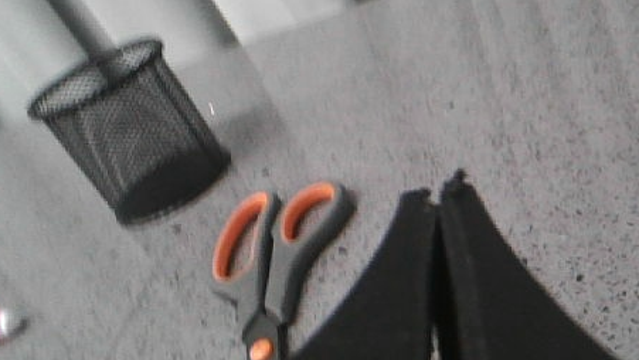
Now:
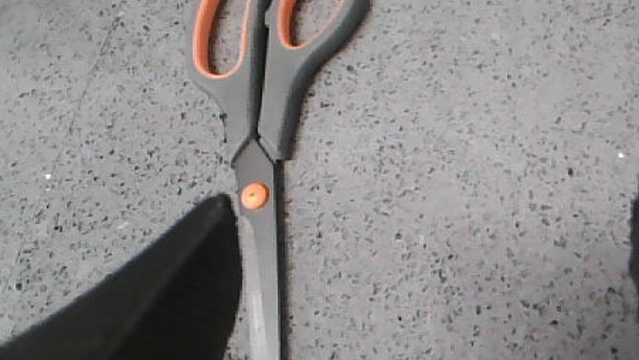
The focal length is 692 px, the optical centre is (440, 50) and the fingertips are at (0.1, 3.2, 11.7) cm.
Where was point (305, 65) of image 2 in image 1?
[302, 251]
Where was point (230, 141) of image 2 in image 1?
[240, 317]
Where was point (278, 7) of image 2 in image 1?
[281, 221]
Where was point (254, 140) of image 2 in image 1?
[262, 313]
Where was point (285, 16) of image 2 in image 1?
[287, 226]
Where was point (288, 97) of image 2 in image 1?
[289, 273]
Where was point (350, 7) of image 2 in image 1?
[338, 205]
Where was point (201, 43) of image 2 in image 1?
[220, 261]
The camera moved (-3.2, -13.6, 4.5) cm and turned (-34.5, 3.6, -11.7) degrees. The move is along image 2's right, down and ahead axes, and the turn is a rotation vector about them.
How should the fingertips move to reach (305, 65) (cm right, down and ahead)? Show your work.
Match in image 1: (302, 251)
Lens distortion: small
Corrected for the turn = (302, 251) rotated by (34.5, -3.6, 11.7) degrees = (256, -216)
Disparity in y = -216 − 65 = -281 px
Pixels from centre = -216 − 50 = -266 px
Depth = (focal length × move down − pixels from centre × move ahead) / disparity = (692 × (-13.6) − (-266) × 4.5) / (-281) = (-9411.2 − (-1197)) / (-281) = -8214.2 / (-281) = 29.2 cm
Right of the camera = (x − centre x) × depth / focal length = (305 − 440) × 29.2 / 692 = -5.7 cm
Down from the camera = (y − centre y) × depth / focal length = (65 − 50) × 29.2 / 692 = 0.6 cm
From the fingertips = (right, down, depth) − fingertips = (-5.7, 0.6, 29.2) − (0.1, 3.2, 11.7) = (-5.8, -2.6, 17.5) cm
If I closed now, would that point be between the fingertips? no
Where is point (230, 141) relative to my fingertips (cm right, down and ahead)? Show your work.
Match in image 1: (240, 317)
Lens distortion: small
Corrected for the turn = (240, 317) rotated by (34.5, -3.6, 11.7) degrees = (190, -162)
Disparity in y = -162 − 141 = -303 px
Pixels from centre = -162 − 50 = -212 px
Depth = (focal length × move down − pixels from centre × move ahead) / disparity = (692 × (-13.6) − (-212) × 4.5) / (-303) = (-9411.2 − (-954)) / (-303) = -8457.2 / (-303) = 27.9 cm
Right of the camera = (x − centre x) × depth / focal length = (230 − 440) × 27.9 / 692 = -8.5 cm
Down from the camera = (y − centre y) × depth / focal length = (141 − 50) × 27.9 / 692 = 3.7 cm
From the fingertips = (right, down, depth) − fingertips = (-8.5, 3.7, 27.9) − (0.1, 3.2, 11.7) = (-8.6, 0.5, 16.2) cm
If I closed now, would that point be between the fingertips? no
